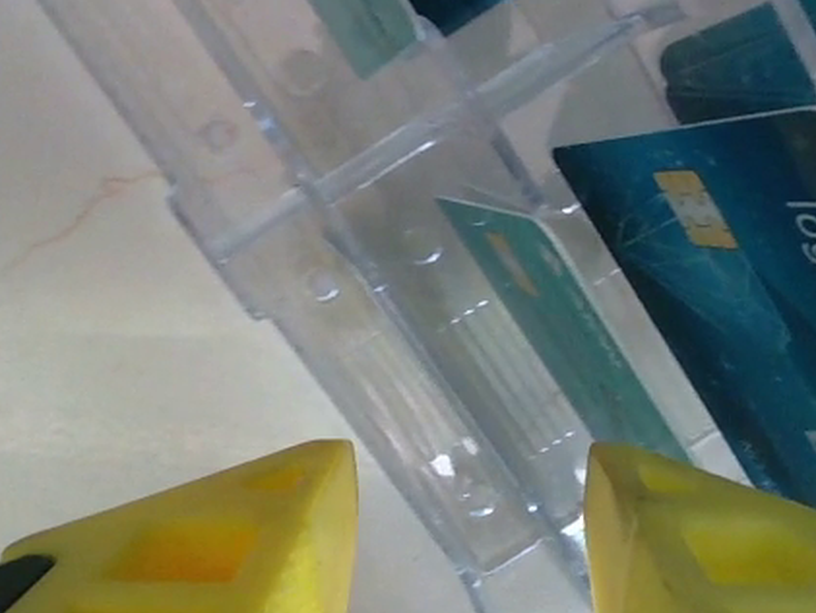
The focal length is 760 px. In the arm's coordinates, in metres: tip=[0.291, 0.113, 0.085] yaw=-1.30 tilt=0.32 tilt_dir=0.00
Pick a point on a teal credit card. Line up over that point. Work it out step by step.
Teal credit card: at (766, 255)
Where the gripper would land: (444, 312)
Error right in the image: about 0.031 m
Error up in the image: about 0.030 m
Image right, in the arm's axes = (cos(yaw), sin(yaw)) = (cos(-1.30), sin(-1.30)) = (0.267, -0.964)
Image up, in the arm's axes = (-sin(yaw), cos(yaw)) = (0.964, 0.267)
Move = error right * image right + error up * image up = 0.031 * (0.267, -0.964) + 0.030 * (0.964, 0.267) = (0.037, -0.022) m
New position = tip + move = (0.291, 0.113) + (0.037, -0.022) = (0.328, 0.091) m
Distance to move = sqrt(0.037^2 + (-0.022)^2) = 0.043 m
Lined up to begin with (within 0.02 m)? 0.043 >= 0.02, so no
